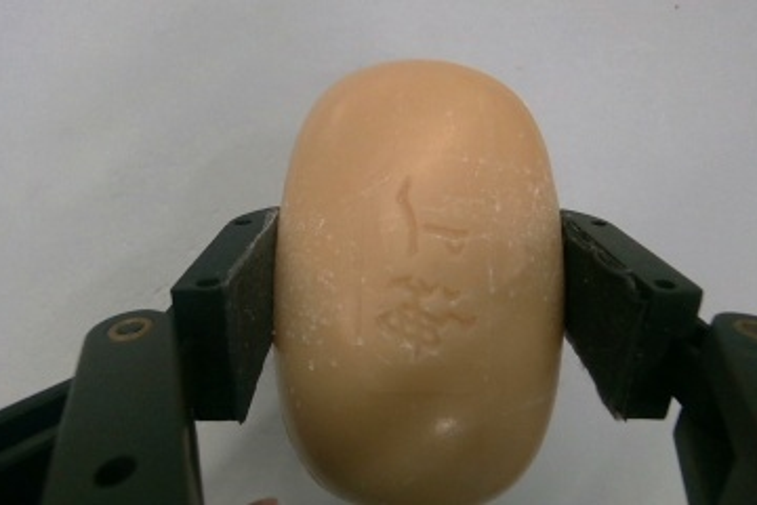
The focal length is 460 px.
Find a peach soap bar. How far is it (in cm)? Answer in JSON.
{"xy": [419, 257], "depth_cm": 8.2}
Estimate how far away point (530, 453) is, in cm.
8.9
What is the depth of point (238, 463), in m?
0.126
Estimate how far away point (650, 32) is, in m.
0.160
